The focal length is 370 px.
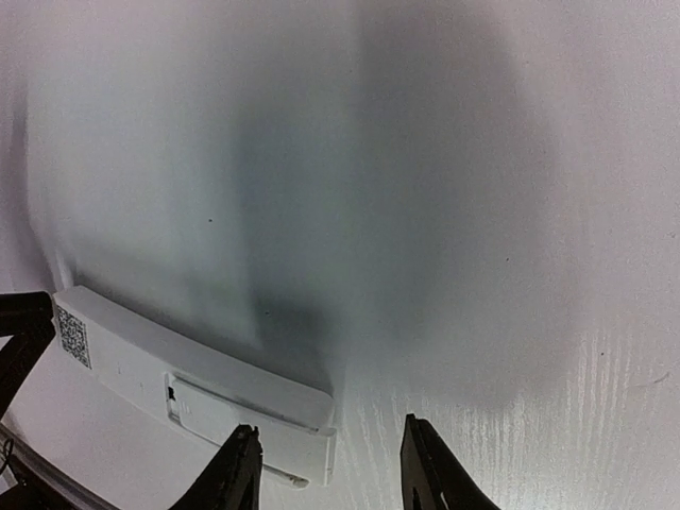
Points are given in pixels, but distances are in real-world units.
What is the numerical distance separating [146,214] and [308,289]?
0.08 metres

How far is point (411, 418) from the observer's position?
0.332 ft

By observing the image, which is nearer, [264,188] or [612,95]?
[612,95]

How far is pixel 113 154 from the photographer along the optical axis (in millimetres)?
139

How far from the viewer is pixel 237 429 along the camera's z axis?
0.281ft

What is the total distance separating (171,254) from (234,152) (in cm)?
4.9

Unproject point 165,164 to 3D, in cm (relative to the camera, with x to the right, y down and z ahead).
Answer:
(-6.5, -3.6, 12.9)

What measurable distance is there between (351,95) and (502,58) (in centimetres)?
4.5

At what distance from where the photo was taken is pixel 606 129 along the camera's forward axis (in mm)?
76

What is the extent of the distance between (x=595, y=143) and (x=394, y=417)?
10.5cm

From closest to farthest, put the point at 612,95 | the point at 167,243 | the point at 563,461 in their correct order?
the point at 612,95, the point at 563,461, the point at 167,243

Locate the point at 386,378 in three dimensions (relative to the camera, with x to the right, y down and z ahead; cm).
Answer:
(1.7, 4.0, 11.2)

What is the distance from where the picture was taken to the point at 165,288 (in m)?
0.14

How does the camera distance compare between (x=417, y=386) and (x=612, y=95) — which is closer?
(x=612, y=95)

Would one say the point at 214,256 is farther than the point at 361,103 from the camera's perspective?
Yes

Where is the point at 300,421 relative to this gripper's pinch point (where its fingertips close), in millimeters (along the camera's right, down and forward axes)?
(-9, -2, 10)

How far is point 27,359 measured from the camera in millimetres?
131

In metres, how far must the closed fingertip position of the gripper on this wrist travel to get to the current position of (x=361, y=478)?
0.05

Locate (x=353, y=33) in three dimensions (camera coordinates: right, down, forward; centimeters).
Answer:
(0.6, -6.7, 9.6)

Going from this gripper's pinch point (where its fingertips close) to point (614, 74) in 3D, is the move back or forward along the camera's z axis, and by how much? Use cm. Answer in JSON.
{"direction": "back", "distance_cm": 2.2}

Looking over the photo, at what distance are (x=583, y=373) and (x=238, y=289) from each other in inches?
4.65

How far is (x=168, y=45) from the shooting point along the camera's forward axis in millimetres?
120

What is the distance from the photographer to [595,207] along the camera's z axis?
8.2 cm

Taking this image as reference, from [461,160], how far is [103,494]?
35.8 centimetres

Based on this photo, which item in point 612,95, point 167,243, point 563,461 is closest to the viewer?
point 612,95

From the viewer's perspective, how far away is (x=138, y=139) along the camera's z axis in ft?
0.43

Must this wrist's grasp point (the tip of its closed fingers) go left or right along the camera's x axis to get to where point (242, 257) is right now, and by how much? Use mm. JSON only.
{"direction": "left", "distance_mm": 30}
